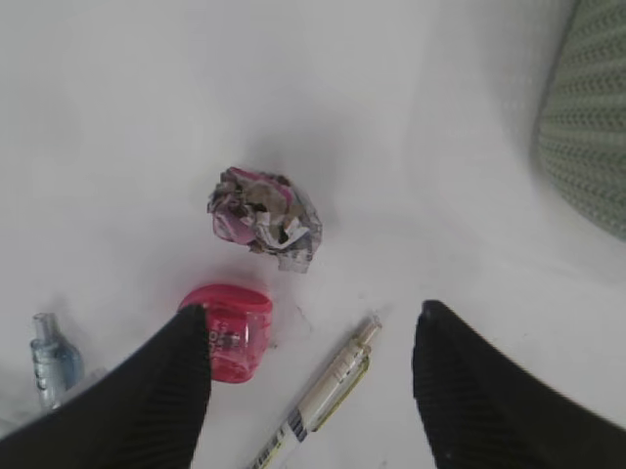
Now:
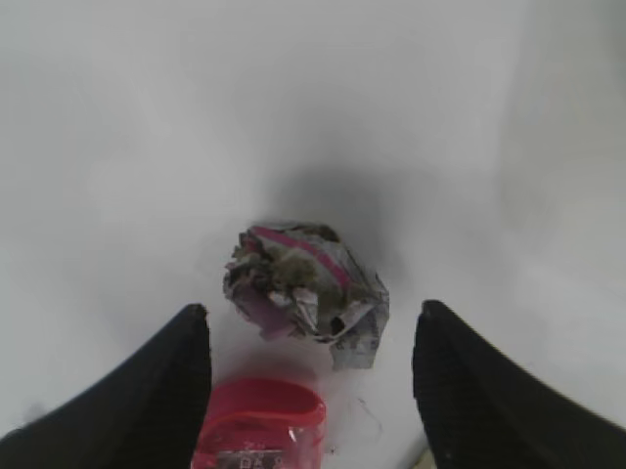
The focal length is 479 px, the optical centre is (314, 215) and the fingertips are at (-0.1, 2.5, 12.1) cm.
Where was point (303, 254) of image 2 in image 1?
[264, 182]
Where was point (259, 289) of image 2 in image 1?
[232, 211]
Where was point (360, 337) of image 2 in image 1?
[299, 251]
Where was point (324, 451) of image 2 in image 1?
[269, 344]
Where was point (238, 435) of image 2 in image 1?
[209, 316]
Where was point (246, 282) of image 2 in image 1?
[224, 203]
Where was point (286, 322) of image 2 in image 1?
[248, 233]
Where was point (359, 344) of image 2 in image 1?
[298, 256]
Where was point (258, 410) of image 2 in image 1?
[225, 299]
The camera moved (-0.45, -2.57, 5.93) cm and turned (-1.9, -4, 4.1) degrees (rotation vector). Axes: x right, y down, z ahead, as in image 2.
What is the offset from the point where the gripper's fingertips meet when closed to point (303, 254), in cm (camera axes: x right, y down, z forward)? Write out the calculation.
Same point in image 1: (264, 182)
Lens distortion: small
Without the rotation = (264, 182) rotated by (1.9, 4, -4.1) degrees = (295, 169)
Shift in y = 169 - 254 = -85 px
Pixels from centre = 169 - 215 = -46 px
Depth = (focal length * move down - pixels from centre * move ahead) / shift = (479 * (-2.57) - (-46) * 5.93) / (-85) = (-1231.03 - (-272.78)) / (-85) = -958.25 / (-85) = 11.3 cm
Right of the camera = (x - centre x) * depth / focal length = (303 - 314) * 11.3 / 479 = -0.3 cm
Down from the camera = (y - centre y) * depth / focal length = (254 - 215) * 11.3 / 479 = 0.9 cm
Offset = (right, down, depth) - fingertips = (-0.3, 0.9, 11.3) - (-0.1, 2.5, 12.1) = (-0.2, -1.6, -0.8) cm
Between the fingers? no
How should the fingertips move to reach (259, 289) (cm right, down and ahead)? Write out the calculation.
Same point in image 1: (232, 211)
Lens distortion: small
Without the rotation = (232, 211) rotated by (1.9, 4, -4.1) degrees = (265, 200)
Shift in y = 200 - 289 = -89 px
Pixels from centre = 200 - 215 = -15 px
Depth = (focal length * move down - pixels from centre * move ahead) / shift = (479 * (-2.57) - (-15) * 5.93) / (-89) = (-1231.03 - (-88.95)) / (-89) = -1142.08 / (-89) = 12.8 cm
Right of the camera = (x - centre x) * depth / focal length = (259 - 314) * 12.8 / 479 = -1.5 cm
Down from the camera = (y - centre y) * depth / focal length = (289 - 215) * 12.8 / 479 = 2.0 cm
Offset = (right, down, depth) - fingertips = (-1.5, 2.0, 12.8) - (-0.1, 2.5, 12.1) = (-1.4, -0.5, 0.7) cm
Between the fingers? maybe
